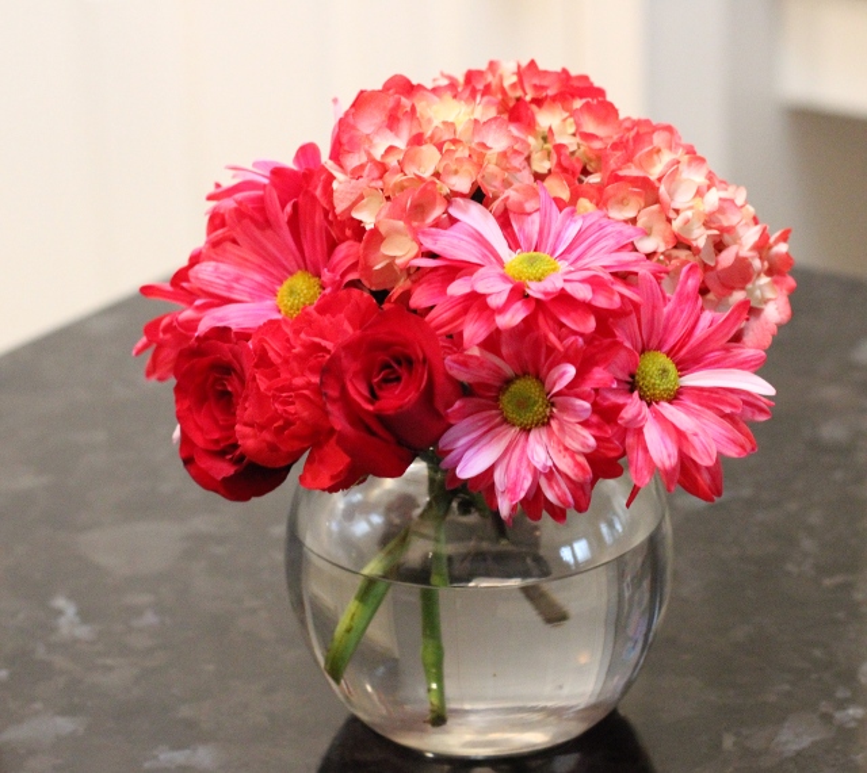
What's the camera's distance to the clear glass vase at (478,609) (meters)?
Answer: That's 0.777 meters.
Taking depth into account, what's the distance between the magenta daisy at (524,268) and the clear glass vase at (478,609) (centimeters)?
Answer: I'd say 14.6 centimeters.
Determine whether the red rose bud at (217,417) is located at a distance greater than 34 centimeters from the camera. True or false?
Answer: True
